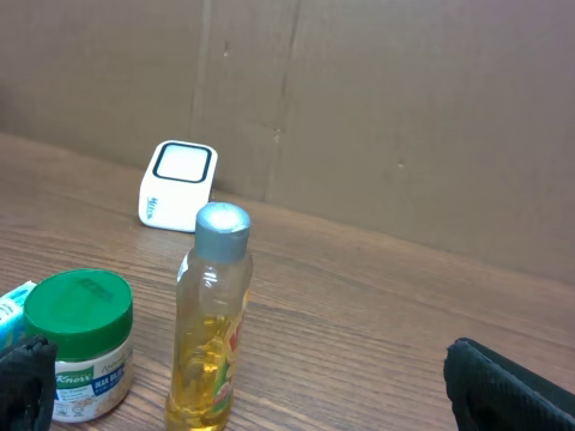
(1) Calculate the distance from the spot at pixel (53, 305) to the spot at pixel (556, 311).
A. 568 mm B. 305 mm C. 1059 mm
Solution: A
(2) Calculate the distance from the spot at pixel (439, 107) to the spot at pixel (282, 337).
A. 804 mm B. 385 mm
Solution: B
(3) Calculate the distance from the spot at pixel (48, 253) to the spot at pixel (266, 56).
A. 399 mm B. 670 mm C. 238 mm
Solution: A
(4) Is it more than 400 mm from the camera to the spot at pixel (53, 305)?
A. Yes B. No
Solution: B
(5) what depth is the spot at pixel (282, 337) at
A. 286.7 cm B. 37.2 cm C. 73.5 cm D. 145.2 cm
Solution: B
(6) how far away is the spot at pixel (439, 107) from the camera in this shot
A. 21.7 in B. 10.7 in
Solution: A
